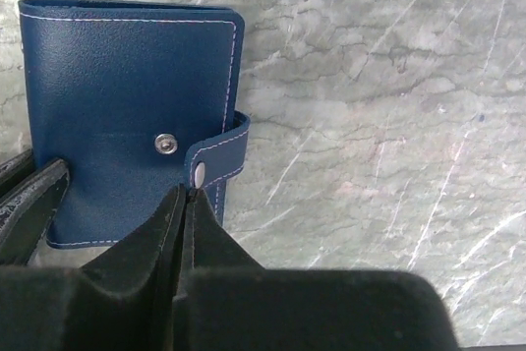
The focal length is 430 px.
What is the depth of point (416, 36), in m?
0.178
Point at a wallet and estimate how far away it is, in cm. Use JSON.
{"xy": [133, 61], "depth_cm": 14.9}
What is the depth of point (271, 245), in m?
0.223
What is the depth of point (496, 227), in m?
0.245
